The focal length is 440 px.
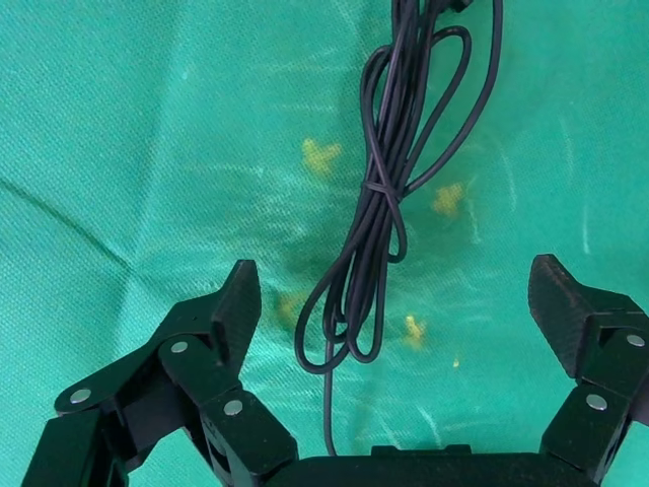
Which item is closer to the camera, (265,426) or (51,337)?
(265,426)

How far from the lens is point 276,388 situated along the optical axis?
183 mm

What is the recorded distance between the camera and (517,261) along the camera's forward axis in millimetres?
190

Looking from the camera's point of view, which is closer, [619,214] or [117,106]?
[117,106]

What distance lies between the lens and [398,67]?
148 mm

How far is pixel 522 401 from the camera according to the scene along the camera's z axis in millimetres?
204

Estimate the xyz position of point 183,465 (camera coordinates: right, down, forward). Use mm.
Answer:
(-57, 90, 184)

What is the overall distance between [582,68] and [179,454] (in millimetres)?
231

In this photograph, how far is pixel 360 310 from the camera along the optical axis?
16.5 centimetres

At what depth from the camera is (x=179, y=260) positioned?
168 mm

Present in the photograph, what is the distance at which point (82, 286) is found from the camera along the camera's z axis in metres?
0.17

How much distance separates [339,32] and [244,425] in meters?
0.14

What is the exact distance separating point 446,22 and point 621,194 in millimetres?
112

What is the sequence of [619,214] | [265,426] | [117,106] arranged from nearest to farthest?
[265,426] → [117,106] → [619,214]

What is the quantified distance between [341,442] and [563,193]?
0.484 feet

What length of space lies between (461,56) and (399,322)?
0.11 m

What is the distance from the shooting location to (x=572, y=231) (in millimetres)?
191

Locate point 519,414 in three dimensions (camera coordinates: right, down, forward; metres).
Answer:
(0.095, 0.083, 0.206)

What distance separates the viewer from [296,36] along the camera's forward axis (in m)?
0.16

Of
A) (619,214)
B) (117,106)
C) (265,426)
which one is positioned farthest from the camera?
(619,214)

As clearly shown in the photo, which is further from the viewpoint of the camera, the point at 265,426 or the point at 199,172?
the point at 199,172

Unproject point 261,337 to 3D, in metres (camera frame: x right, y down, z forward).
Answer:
(-0.025, 0.037, 0.178)

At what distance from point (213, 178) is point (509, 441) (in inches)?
7.22
